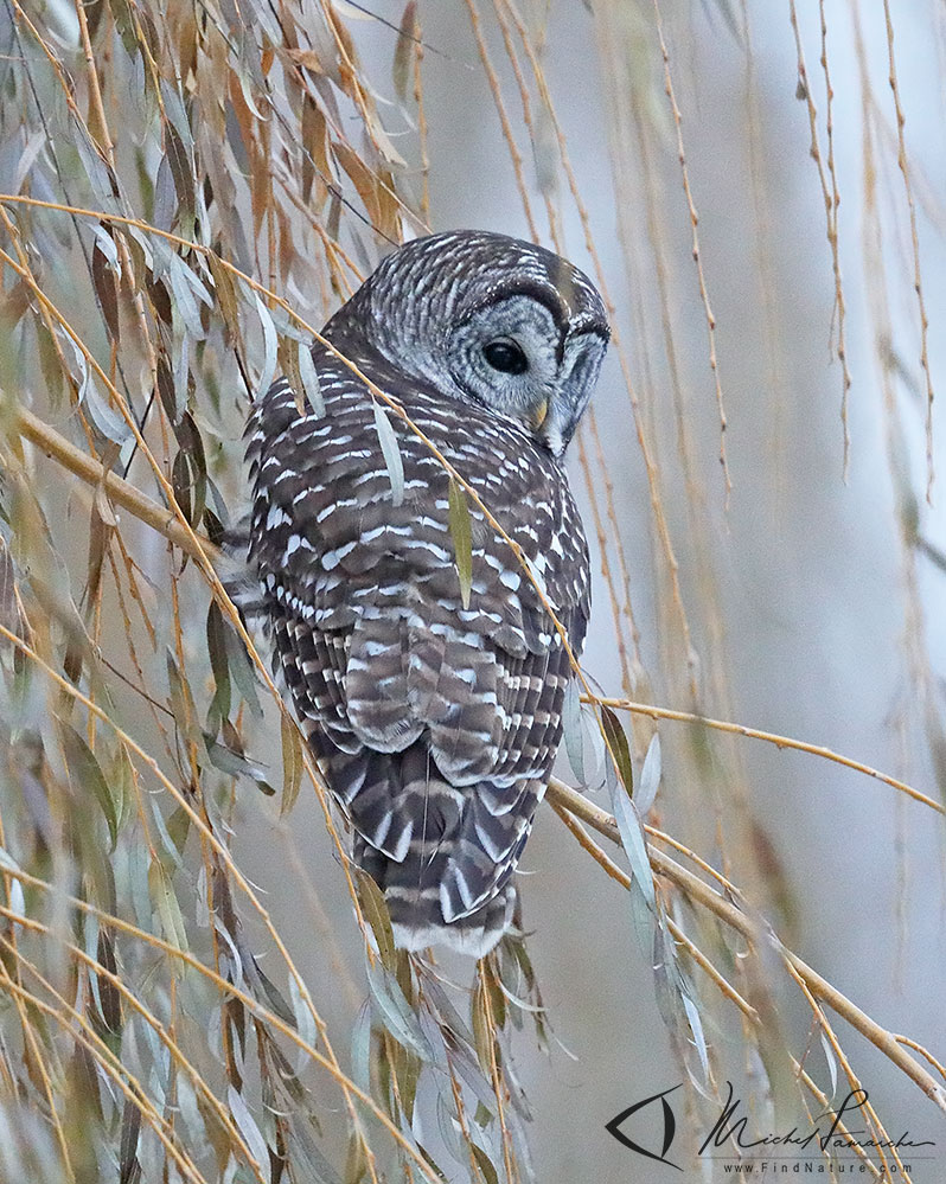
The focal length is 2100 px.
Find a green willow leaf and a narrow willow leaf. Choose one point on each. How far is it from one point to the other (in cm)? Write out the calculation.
Green willow leaf: at (461, 539), depth ≈ 112.7 cm
Narrow willow leaf: at (89, 775), depth ≈ 111.0 cm
Offset across the image ≈ 23.3 cm
Depth offset = 112.7 − 111.0 = 1.7 cm
Total distance = √(offset across the image² + depth offset²) = √(23.3² + 1.7²) = 23.4 cm
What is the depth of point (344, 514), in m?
1.453
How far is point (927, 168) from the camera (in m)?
1.160
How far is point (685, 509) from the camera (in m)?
0.965
